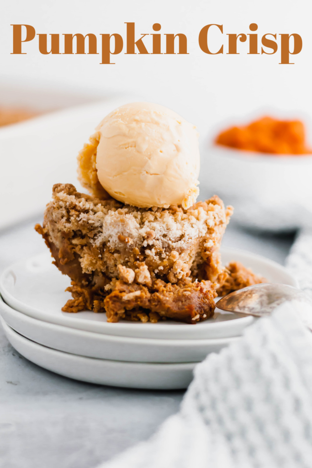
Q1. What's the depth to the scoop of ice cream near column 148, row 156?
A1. approximately 314 millimeters

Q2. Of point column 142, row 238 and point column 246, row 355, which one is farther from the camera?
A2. point column 142, row 238

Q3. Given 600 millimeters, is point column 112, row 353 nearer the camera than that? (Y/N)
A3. Y

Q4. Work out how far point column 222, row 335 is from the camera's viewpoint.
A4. approximately 292 millimeters

